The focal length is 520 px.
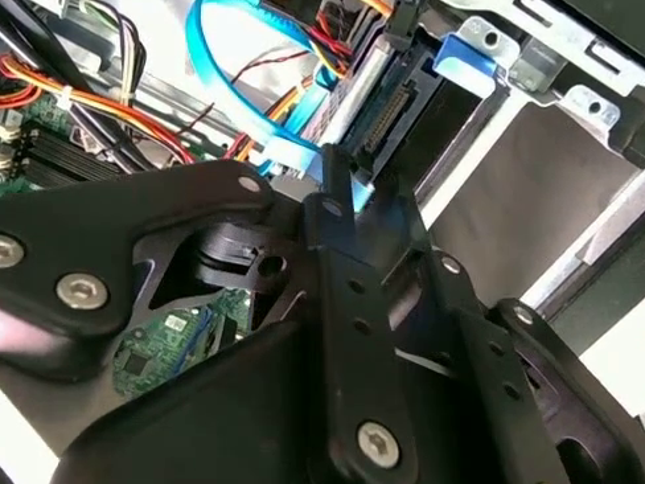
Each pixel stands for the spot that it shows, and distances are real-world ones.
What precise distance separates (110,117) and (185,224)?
165 millimetres

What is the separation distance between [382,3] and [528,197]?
0.137 meters

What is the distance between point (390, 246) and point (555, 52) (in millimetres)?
68

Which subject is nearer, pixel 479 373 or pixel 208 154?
pixel 479 373

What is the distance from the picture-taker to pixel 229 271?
0.110 metres

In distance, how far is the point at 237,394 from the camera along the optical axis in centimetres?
7.2

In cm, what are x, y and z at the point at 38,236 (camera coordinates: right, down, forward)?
(-4.0, -0.1, 7.4)

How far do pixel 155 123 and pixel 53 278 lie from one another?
0.548ft

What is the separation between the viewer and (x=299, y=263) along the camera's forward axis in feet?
0.345

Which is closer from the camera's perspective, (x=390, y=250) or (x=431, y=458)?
(x=431, y=458)

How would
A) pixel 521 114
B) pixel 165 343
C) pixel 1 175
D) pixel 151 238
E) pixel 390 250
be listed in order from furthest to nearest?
1. pixel 165 343
2. pixel 1 175
3. pixel 521 114
4. pixel 390 250
5. pixel 151 238

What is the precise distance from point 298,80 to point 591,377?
0.232m

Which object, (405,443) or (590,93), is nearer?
(405,443)

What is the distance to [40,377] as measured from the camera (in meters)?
0.068

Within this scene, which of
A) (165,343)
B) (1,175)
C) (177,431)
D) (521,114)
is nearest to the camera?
(177,431)

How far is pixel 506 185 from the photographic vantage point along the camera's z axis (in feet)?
0.808

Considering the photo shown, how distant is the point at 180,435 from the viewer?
6.3 cm

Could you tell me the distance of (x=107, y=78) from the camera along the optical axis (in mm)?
292

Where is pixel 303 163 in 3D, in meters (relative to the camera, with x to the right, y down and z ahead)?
(-0.005, -0.023, 0.149)

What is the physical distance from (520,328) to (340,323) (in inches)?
2.12

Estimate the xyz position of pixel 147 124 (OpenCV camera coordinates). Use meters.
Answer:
(-0.074, -0.050, 0.220)

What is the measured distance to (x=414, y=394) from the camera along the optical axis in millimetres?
86

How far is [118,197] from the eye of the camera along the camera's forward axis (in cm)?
8.8
